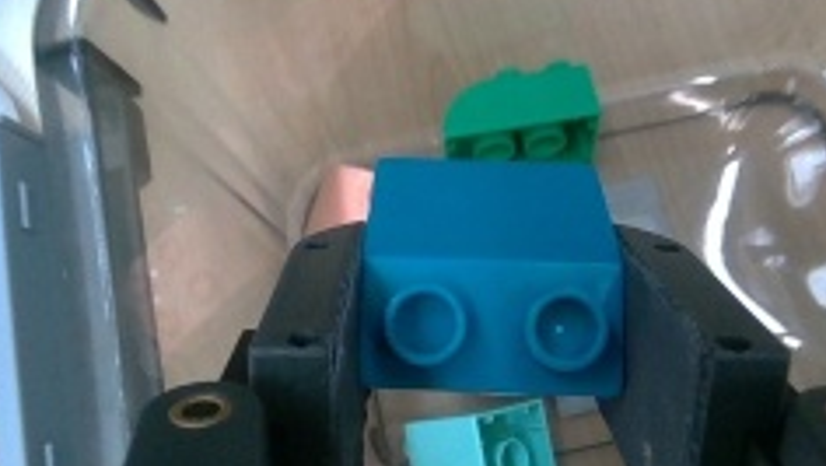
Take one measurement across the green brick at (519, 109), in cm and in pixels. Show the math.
Physical size ≈ 4.5 cm
Edges: (450, 107), (600, 112)
Apparent size = √((600 - 450)² + (112 - 107)²) = 150 px
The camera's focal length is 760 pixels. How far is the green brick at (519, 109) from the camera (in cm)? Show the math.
Depth = focal length · physical size / apparent size = 760 · 4.5 / 150 = 22.8 cm
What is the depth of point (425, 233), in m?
0.103
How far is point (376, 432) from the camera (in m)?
0.245
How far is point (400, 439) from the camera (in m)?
0.244
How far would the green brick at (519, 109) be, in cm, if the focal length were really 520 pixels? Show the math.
Depth = focal length · physical size / apparent size = 520 · 4.5 / 150 = 15.6 cm
